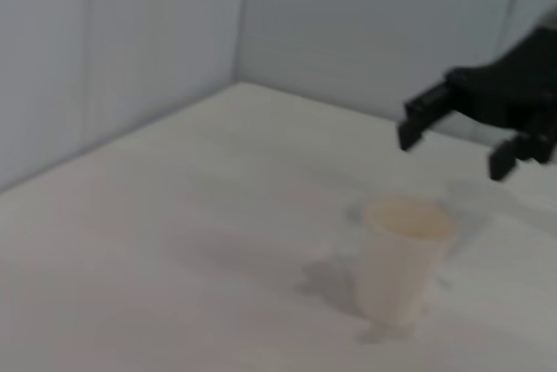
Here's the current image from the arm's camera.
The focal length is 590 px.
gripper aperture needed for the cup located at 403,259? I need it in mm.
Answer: 59
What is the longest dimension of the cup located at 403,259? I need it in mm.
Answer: 102
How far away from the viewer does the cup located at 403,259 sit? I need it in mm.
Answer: 417
